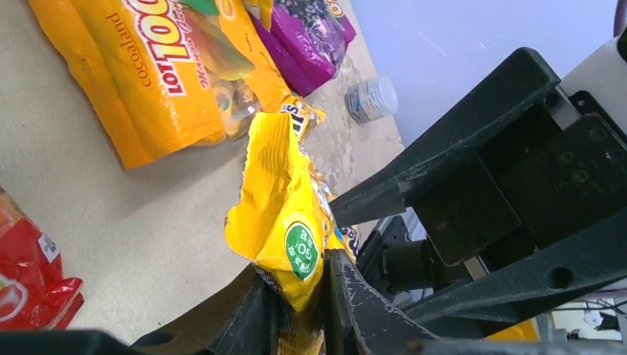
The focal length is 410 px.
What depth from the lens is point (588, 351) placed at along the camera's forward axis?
0.031m

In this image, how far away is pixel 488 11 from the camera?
63.4 cm

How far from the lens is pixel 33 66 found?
0.823 feet

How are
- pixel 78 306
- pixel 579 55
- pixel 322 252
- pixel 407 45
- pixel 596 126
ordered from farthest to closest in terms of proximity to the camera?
1. pixel 407 45
2. pixel 579 55
3. pixel 78 306
4. pixel 596 126
5. pixel 322 252

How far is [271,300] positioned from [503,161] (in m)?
0.128

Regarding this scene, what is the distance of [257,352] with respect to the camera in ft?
0.296

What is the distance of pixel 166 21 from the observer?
0.252 m

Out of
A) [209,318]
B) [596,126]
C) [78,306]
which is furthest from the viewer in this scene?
[78,306]

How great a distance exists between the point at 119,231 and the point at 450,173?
0.210 m

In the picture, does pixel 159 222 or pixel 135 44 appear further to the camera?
pixel 159 222

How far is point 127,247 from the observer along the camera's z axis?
27.2cm

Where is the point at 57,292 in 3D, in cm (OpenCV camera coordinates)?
(-11.3, 5.1, 18.3)

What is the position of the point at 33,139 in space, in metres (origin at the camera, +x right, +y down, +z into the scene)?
(-0.162, -0.022, 0.242)

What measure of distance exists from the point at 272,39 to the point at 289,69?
0.033 m

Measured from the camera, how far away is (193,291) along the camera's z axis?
1.003 feet

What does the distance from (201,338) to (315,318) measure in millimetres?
59

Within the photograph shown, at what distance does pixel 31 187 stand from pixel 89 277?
0.201 ft

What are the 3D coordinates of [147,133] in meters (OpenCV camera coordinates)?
(-0.100, -0.026, 0.251)

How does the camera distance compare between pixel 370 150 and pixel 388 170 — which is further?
pixel 370 150

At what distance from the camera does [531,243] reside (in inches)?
6.91

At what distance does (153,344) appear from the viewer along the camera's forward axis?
0.069 metres

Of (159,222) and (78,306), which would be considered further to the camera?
(159,222)

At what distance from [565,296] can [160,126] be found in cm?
22.4
